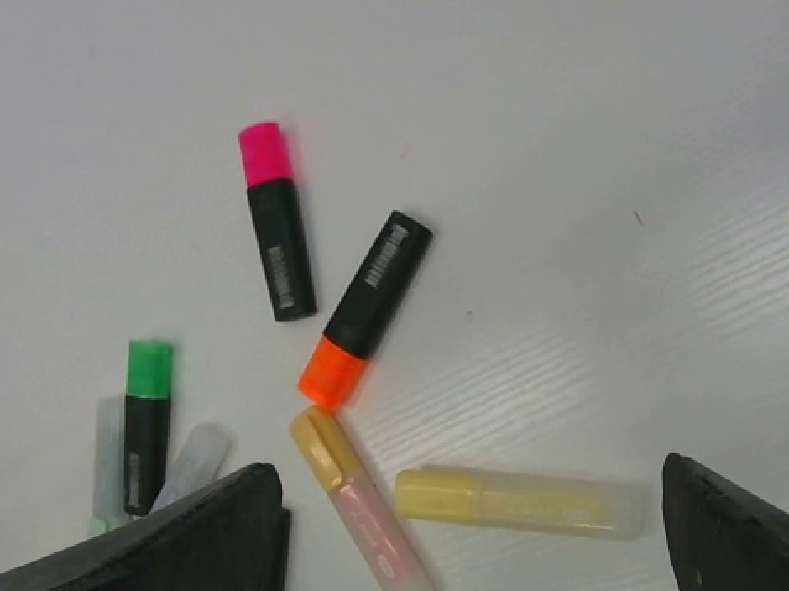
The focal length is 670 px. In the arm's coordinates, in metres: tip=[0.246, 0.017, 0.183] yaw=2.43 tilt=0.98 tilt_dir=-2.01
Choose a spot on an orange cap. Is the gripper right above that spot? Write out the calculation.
Orange cap: at (333, 371)
Going straight down, the gripper lands at: (617, 446)
Offset right in the picture: about -0.140 m
Offset up in the picture: about 0.038 m
Picture right, in the arm's axes = (cos(yaw), sin(yaw)) = (cos(2.43), sin(2.43)) = (-0.757, 0.653)
Picture up, in the arm's axes = (-sin(yaw), cos(yaw)) = (-0.653, -0.757)
Move = offset right * picture right + offset up * picture up = -0.140 * (-0.757, 0.653) + 0.038 * (-0.653, -0.757) = (0.081, -0.120) m
Target = tip + move = (0.246, 0.017) + (0.081, -0.120) = (0.327, -0.103) m
Distance to move = sqrt(0.081^2 + (-0.120)^2) = 0.145 m
Lined up (within 0.02 m)? 0.145 >= 0.02, so no
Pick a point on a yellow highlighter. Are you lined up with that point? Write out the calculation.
Yellow highlighter: at (438, 494)
Going straight down, the gripper lands at: (617, 446)
Offset right in the picture: about -0.082 m
Offset up in the picture: about -0.022 m
Picture right, in the arm's axes = (cos(yaw), sin(yaw)) = (cos(2.43), sin(2.43)) = (-0.757, 0.653)
Picture up, in the arm's axes = (-sin(yaw), cos(yaw)) = (-0.653, -0.757)
Move = offset right * picture right + offset up * picture up = -0.082 * (-0.757, 0.653) + (-0.022) * (-0.653, -0.757) = (0.076, -0.037) m
Target = tip + move = (0.246, 0.017) + (0.076, -0.037) = (0.322, -0.020) m
Distance to move = sqrt(0.076^2 + (-0.037)^2) = 0.085 m
Lined up (within 0.02 m)? 0.085 >= 0.02, so no
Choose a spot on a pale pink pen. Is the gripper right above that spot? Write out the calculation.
Pale pink pen: at (323, 442)
Going straight down, the gripper lands at: (617, 446)
Offset right in the picture: about -0.147 m
Offset up in the picture: about 0.002 m
Picture right, in the arm's axes = (cos(yaw), sin(yaw)) = (cos(2.43), sin(2.43)) = (-0.757, 0.653)
Picture up, in the arm's axes = (-sin(yaw), cos(yaw)) = (-0.653, -0.757)
Move = offset right * picture right + offset up * picture up = -0.147 * (-0.757, 0.653) + 0.002 * (-0.653, -0.757) = (0.110, -0.098) m
Target = tip + move = (0.246, 0.017) + (0.110, -0.098) = (0.356, -0.081) m
Distance to move = sqrt(0.110^2 + (-0.098)^2) = 0.147 m
Lined up (within 0.02 m)? 0.147 >= 0.02, so no
